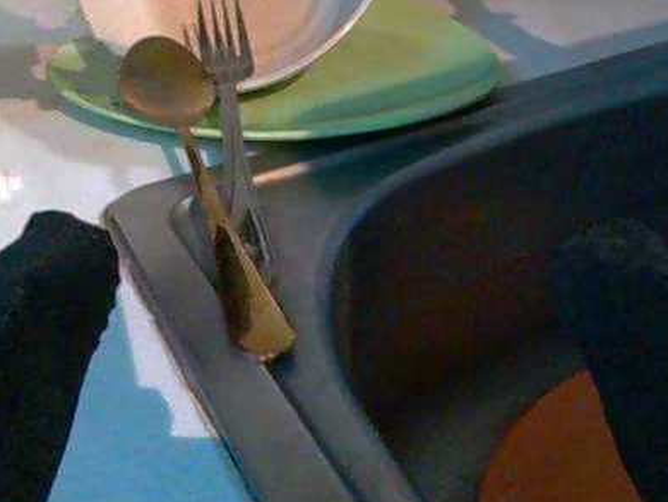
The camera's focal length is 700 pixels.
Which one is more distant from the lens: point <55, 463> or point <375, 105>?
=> Point <375, 105>.
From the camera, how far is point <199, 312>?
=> Around 21.6 centimeters.
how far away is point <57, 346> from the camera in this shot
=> Around 8.3 centimeters.
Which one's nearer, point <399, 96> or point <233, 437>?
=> Point <233, 437>.
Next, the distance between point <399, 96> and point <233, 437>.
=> Around 19.5 centimeters.
